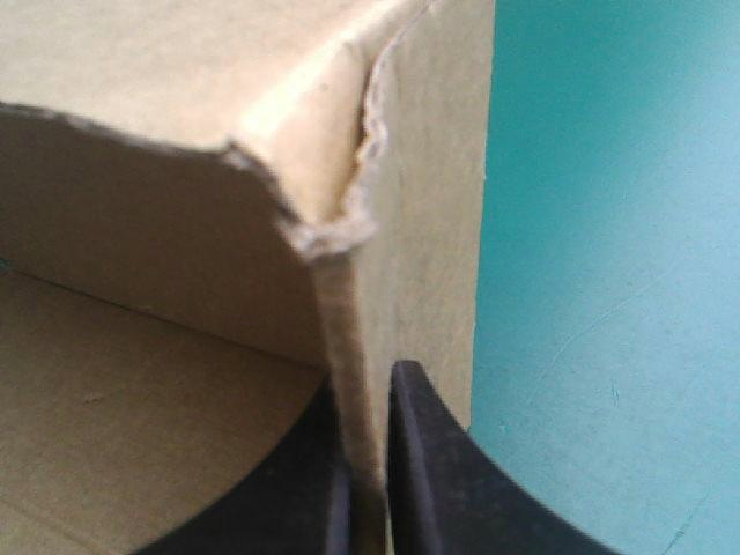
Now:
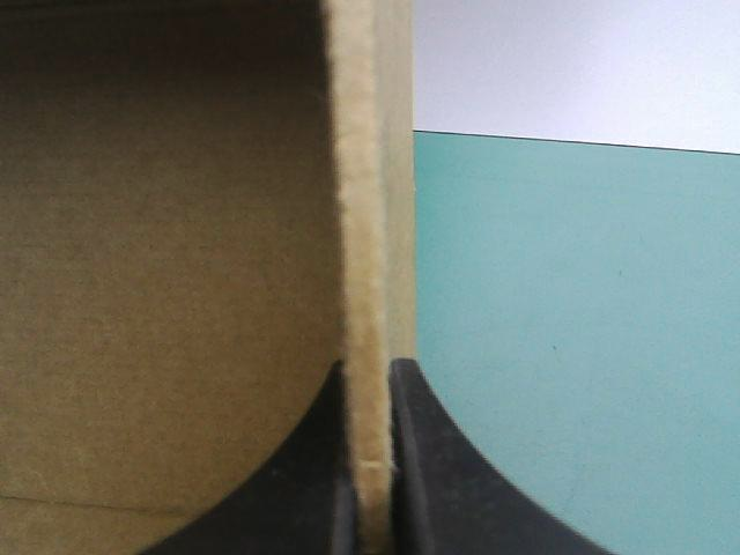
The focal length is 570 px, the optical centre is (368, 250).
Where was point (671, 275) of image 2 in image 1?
out of view
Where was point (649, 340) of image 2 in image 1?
out of view
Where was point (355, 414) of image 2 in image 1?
moved
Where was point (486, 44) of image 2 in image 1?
out of view
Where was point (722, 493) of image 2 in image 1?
out of view
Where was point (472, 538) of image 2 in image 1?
on the gripper
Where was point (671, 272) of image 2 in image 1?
out of view
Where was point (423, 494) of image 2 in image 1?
on the gripper
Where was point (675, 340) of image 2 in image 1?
out of view
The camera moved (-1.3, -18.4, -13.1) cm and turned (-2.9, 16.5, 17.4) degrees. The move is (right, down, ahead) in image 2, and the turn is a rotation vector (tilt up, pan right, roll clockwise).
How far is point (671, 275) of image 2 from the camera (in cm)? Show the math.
In image 1: out of view, so can't triangulate
Depth: about 47.2 cm
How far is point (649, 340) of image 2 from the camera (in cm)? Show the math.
In image 1: out of view, so can't triangulate
Depth: about 44.4 cm
